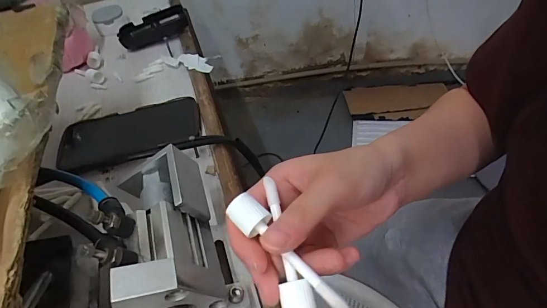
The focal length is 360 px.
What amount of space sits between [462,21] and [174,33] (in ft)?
3.497

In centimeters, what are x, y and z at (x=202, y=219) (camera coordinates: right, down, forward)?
(-5.5, 5.1, 27.6)

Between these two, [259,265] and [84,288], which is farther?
[84,288]

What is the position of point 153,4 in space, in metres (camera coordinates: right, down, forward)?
(-0.226, -0.280, 0.669)

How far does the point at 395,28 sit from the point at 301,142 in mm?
597

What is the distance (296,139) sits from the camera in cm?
158.7

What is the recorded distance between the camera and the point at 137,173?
29.7 cm

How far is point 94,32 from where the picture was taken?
0.613 m

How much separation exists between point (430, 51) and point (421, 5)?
228 mm

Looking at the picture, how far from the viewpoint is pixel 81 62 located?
54.0 centimetres

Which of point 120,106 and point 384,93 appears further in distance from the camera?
point 384,93

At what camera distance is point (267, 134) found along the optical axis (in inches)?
60.09

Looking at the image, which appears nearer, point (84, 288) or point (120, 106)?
point (84, 288)

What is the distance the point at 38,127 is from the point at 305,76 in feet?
4.595

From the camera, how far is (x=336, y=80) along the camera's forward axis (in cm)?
154.1

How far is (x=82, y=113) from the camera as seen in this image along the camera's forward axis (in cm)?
48.5

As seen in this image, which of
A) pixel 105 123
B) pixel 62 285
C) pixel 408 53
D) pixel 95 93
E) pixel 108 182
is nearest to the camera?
pixel 62 285

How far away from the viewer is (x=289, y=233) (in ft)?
0.617

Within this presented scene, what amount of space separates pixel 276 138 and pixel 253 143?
108 mm

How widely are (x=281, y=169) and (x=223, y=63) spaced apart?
1378 mm

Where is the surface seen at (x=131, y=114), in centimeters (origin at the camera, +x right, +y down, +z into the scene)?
(-18.3, -5.1, 45.9)

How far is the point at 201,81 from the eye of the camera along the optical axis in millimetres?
491

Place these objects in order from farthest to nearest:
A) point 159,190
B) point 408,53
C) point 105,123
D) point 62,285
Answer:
point 408,53, point 105,123, point 159,190, point 62,285
